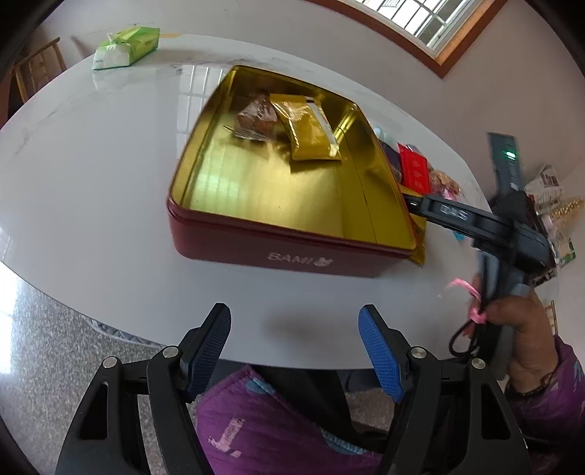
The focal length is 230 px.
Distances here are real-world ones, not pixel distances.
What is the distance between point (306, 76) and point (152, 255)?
0.466 meters

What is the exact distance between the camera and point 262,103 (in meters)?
0.209

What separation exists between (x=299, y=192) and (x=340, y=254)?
87 mm

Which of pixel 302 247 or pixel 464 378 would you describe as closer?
pixel 464 378

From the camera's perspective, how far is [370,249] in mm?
138

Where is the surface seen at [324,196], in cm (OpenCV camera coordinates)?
(3.0, -4.9, 21.2)

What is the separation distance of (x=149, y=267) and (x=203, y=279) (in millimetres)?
38

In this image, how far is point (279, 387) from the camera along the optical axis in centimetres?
17.4

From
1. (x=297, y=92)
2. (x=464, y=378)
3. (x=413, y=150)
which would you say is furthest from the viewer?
(x=413, y=150)

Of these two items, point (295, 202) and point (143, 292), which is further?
point (295, 202)

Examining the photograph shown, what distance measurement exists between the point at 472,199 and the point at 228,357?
659mm

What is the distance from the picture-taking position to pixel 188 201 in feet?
0.508

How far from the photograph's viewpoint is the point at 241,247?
12.8 centimetres

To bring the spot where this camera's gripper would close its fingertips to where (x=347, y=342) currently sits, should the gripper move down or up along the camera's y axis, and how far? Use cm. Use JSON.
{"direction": "down", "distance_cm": 3.6}

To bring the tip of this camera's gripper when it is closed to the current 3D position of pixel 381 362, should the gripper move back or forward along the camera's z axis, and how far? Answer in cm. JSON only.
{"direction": "back", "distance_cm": 5.2}

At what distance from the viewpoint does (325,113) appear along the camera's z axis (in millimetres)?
269

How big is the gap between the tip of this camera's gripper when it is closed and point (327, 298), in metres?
0.042

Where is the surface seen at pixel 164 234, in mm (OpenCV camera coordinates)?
(-90, -9, 138)

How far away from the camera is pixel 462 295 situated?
0.786 feet

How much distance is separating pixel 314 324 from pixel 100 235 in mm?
168

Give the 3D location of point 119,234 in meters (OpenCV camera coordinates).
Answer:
(-0.123, -0.009, 0.123)

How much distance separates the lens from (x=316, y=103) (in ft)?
0.790

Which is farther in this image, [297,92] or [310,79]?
[310,79]

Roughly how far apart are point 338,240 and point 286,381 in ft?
0.458

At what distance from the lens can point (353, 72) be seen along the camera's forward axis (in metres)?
0.893

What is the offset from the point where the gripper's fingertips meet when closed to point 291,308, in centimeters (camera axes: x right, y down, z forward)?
(-0.1, 0.7, 1.9)

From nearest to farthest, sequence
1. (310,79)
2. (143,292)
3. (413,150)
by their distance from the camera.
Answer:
(143,292), (413,150), (310,79)
